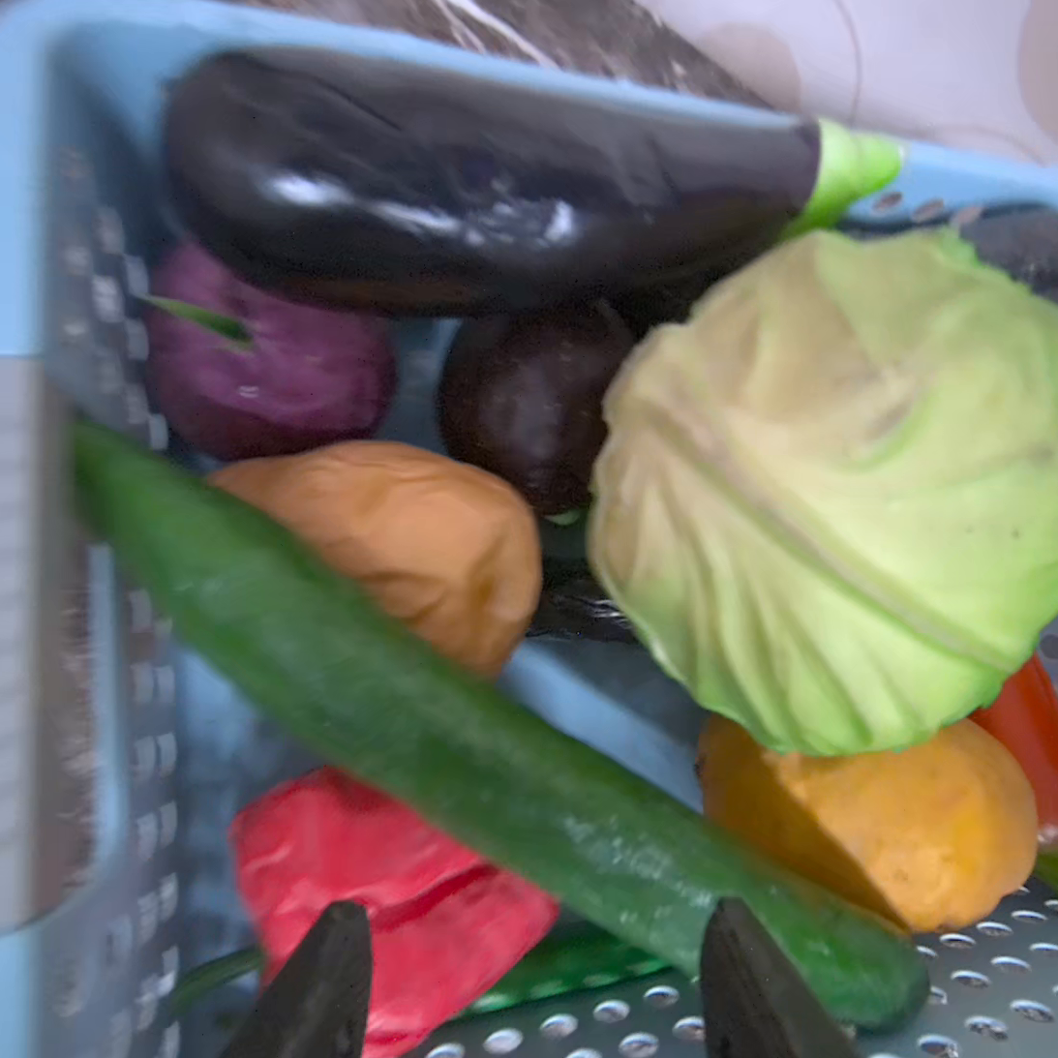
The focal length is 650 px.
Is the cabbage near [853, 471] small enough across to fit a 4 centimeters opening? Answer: No.
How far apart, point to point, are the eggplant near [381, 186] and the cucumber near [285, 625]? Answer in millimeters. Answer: Approx. 77 millimeters.
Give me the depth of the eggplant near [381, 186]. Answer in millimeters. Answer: Approx. 119 millimeters.
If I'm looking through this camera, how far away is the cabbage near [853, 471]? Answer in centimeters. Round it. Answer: Approx. 11 centimeters.
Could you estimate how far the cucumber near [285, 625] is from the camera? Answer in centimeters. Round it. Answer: Approx. 12 centimeters.
